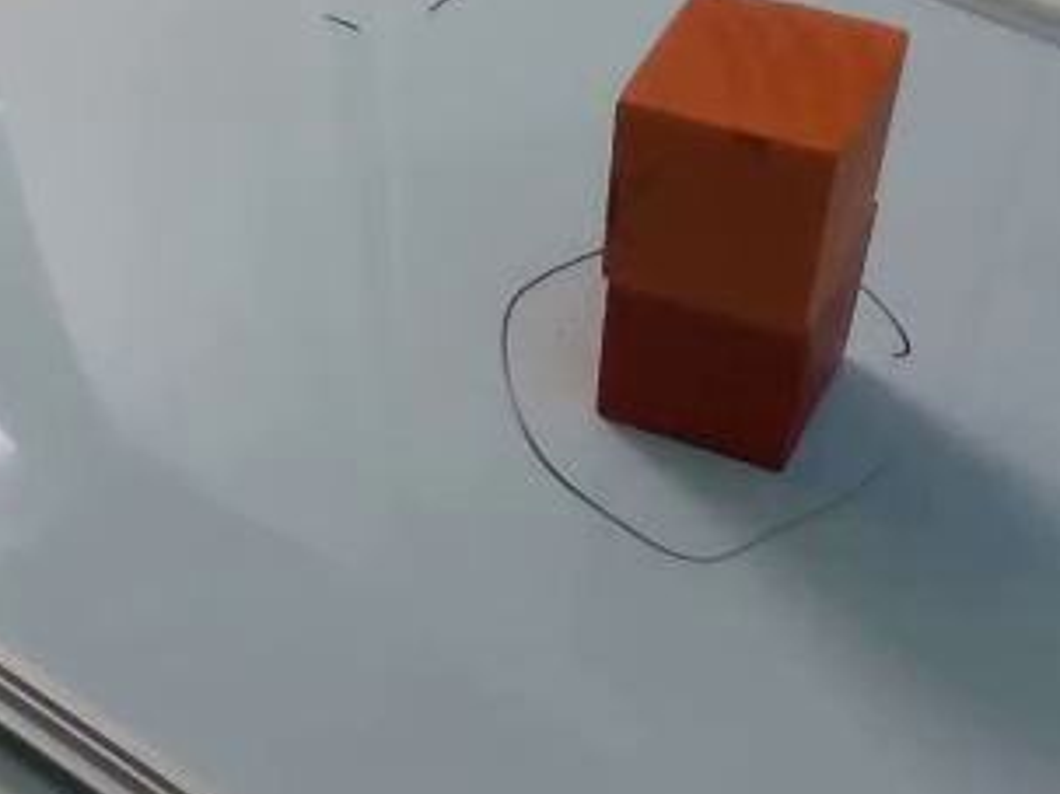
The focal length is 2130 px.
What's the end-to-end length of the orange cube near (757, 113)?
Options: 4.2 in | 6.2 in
4.2 in

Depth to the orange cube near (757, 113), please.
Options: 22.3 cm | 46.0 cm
46.0 cm

